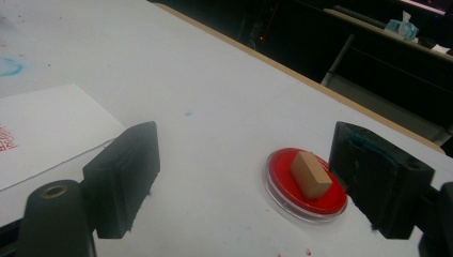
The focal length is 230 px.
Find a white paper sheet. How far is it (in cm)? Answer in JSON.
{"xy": [56, 123], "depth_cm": 20.4}
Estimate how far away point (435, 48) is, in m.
1.116
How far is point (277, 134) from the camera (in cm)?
28.8
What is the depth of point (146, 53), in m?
0.366
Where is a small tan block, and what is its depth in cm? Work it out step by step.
Position in the image: (313, 181)
Edge pixels: (296, 155), (322, 194)
Span in pixels = √((322 − 296)² + (194 − 155)²) = 47 px
Actual span ≈ 3.8 cm
Distance = focal length × actual span / span in pixels = 230 × 3.8 / 47 = 18.6 cm
